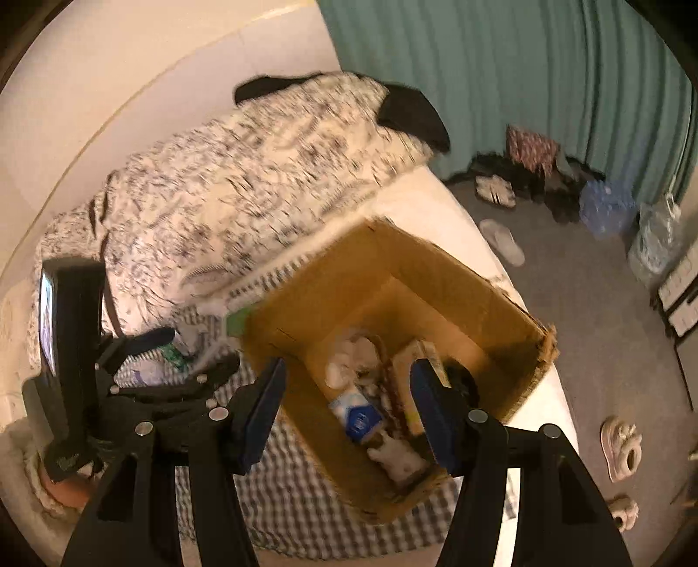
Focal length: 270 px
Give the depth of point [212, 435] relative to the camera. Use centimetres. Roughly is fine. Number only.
6
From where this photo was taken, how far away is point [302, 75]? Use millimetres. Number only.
815
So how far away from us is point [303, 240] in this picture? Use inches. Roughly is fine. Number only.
22
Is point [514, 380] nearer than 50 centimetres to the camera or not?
Yes.
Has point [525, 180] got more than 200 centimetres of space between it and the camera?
No.
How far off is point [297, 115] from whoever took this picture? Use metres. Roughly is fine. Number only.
0.53
